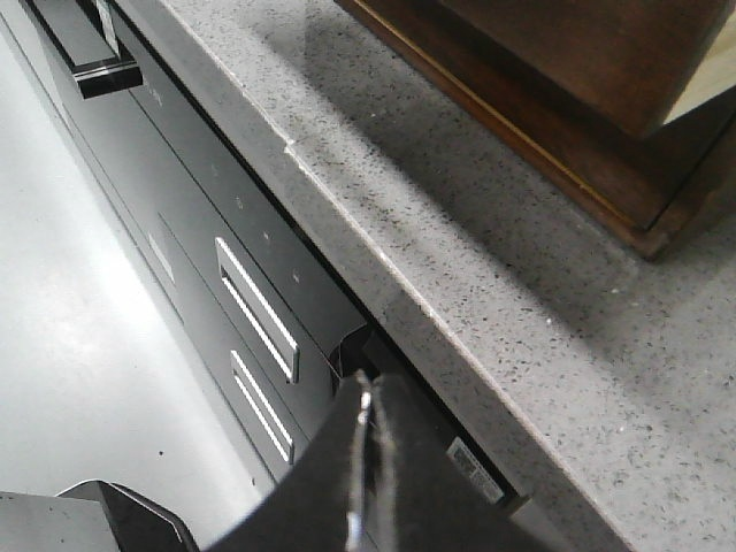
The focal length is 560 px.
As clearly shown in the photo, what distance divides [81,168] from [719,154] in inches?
62.44

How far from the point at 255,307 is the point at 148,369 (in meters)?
0.708

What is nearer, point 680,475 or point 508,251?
point 680,475

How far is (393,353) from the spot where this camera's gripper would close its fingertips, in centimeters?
22.5

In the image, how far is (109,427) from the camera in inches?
43.53

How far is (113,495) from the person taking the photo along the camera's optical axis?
924 mm

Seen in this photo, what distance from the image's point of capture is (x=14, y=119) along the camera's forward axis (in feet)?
5.265

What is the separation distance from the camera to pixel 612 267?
0.972 feet

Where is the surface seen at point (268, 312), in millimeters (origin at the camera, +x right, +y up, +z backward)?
(-104, -48, -561)

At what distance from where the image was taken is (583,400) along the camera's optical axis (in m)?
0.245

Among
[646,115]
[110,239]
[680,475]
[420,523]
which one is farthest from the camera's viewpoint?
[110,239]

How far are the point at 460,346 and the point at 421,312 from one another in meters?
0.026

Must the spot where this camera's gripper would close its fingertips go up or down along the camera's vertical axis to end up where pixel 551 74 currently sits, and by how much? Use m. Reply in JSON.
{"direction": "up", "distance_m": 0.096}

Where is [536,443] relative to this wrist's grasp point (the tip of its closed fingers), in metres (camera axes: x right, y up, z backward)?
(0.067, -0.042, -0.117)

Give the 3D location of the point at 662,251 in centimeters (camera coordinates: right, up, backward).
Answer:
(14.9, 0.7, -29.2)

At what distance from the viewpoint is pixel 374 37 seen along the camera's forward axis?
414 millimetres

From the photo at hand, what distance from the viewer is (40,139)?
156.5 cm

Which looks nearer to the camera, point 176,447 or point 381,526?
point 381,526

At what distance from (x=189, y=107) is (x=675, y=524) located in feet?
1.541

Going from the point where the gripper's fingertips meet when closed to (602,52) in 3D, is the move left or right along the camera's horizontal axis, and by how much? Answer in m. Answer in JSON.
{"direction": "right", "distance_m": 0.069}

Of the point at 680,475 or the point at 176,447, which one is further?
the point at 176,447

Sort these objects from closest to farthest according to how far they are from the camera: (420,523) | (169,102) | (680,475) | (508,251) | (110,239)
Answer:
(420,523), (680,475), (508,251), (169,102), (110,239)

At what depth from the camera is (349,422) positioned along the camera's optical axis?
0.092m

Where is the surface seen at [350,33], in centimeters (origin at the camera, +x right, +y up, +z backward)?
(-1.6, 16.8, -41.3)

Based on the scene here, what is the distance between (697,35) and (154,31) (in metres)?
0.438

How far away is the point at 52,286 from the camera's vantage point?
4.209 feet

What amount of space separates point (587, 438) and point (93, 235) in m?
1.391
